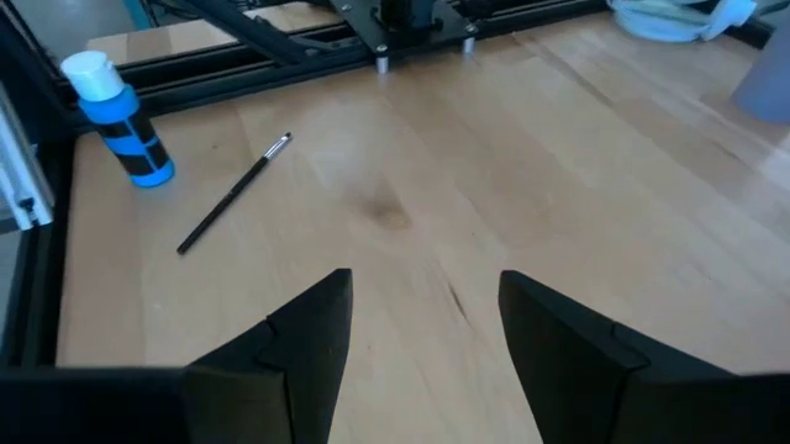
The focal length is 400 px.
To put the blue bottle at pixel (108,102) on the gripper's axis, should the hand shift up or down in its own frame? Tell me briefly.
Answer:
The gripper should go up.
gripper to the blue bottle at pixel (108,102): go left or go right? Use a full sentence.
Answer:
To center on the blue bottle at pixel (108,102), the arm must translate left.
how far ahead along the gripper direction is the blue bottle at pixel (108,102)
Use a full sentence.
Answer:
The approach-axis offset between the TCP and the blue bottle at pixel (108,102) is 17.8 cm.
